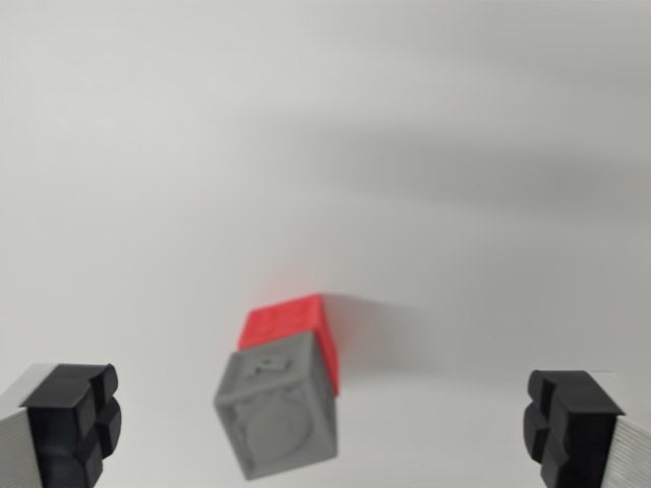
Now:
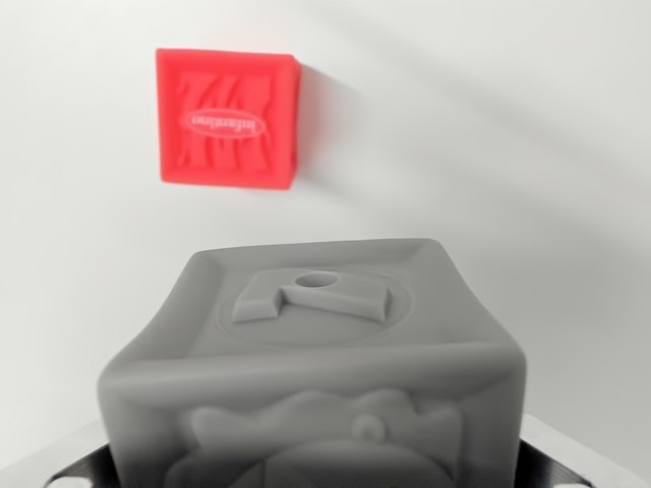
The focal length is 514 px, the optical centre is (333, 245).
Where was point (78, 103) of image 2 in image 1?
[188, 360]
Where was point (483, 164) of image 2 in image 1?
[461, 313]
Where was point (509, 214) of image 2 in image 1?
[490, 338]
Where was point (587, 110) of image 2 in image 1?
[518, 260]
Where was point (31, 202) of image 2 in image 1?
[175, 428]
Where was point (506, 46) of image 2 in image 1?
[448, 240]
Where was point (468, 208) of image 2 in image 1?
[461, 343]
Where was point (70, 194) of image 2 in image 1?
[198, 415]
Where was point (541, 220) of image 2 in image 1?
[515, 334]
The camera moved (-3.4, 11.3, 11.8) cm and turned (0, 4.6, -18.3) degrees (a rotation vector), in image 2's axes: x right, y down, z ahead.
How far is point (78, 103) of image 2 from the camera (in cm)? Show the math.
In image 1: (188, 360)
Lens distortion: small
With the camera's turn undone = (188, 360) rotated by (0, -4.6, 18.3) degrees = (113, 304)
Shift in y = 304 − 103 = 201 px
Pixels from centre = 304 − 245 = 59 px
Depth = (focal length × move down − pixels from centre × move ahead) / shift = (514 × 11.3 − 59 × 11.8) / 201 = (5808.2 − 696.2) / 201 = 5112 / 201 = 25.4 cm
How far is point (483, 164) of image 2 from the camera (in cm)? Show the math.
In image 1: (461, 313)
Lens distortion: small
With the camera's turn undone = (461, 313) rotated by (0, -4.6, 18.3) degrees = (391, 342)
Shift in y = 342 − 164 = 178 px
Pixels from centre = 342 − 245 = 97 px
Depth = (focal length × move down − pixels from centre × move ahead) / shift = (514 × 11.3 − 97 × 11.8) / 178 = (5808.2 − 1144.6) / 178 = 4663.6 / 178 = 26.2 cm
